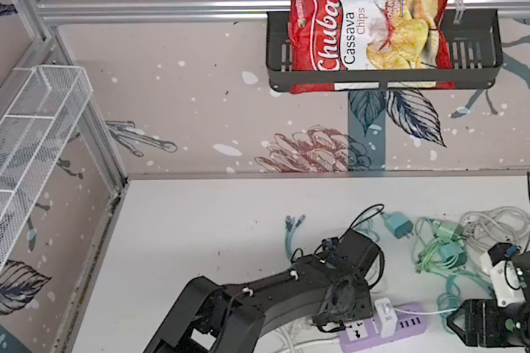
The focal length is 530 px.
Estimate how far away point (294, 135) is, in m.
1.224
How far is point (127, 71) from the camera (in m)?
1.098
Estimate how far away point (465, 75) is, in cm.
96.3
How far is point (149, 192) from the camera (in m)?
1.256
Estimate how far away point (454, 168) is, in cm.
127.6
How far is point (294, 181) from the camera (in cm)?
129.8
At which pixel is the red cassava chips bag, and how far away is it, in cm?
(343, 36), 90.8 cm
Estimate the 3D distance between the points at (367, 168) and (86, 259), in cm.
66.4
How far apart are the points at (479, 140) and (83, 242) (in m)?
0.928
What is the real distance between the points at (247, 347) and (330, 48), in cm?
56.4
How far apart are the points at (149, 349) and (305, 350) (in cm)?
43.4
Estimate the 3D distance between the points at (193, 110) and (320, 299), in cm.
63.7
